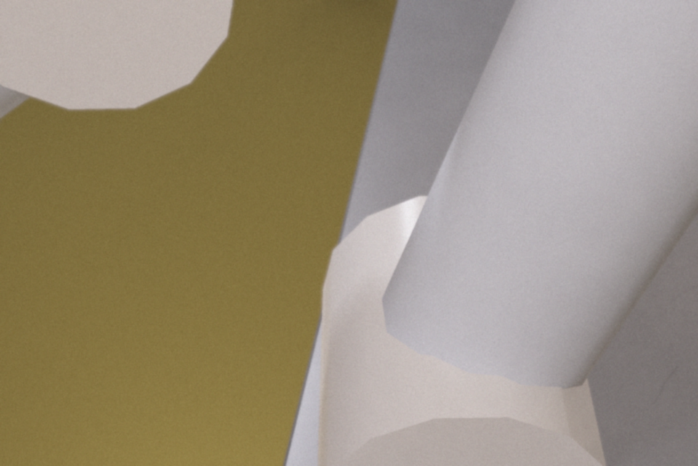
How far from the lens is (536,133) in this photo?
0.262 metres

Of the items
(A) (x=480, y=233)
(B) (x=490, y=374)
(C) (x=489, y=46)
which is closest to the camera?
(A) (x=480, y=233)

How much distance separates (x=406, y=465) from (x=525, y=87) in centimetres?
11.6

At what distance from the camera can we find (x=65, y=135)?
218.7 cm

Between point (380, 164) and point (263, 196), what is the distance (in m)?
1.321

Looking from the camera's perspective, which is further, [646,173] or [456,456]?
[456,456]

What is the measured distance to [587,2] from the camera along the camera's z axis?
24.2 centimetres

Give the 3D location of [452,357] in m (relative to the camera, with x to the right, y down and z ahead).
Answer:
(0.030, 0.036, 0.309)

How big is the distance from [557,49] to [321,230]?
1.692m

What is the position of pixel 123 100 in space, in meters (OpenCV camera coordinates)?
(-0.067, -0.040, 0.322)

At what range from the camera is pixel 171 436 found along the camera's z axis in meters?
1.601

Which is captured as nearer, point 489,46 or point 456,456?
point 456,456

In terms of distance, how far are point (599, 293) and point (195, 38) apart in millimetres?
134

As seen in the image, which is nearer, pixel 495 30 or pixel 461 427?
pixel 461 427

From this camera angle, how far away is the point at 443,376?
30.7 cm

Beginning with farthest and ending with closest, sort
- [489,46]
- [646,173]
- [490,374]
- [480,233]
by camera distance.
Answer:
[489,46] → [490,374] → [480,233] → [646,173]

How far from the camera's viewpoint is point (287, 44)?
2.426 metres

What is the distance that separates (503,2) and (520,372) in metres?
0.608

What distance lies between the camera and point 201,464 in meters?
1.561

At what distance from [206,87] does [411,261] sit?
204.0cm

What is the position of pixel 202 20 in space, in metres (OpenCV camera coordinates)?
(-0.041, -0.060, 0.304)

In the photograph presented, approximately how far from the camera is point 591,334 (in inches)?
11.77

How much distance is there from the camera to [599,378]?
0.565 meters
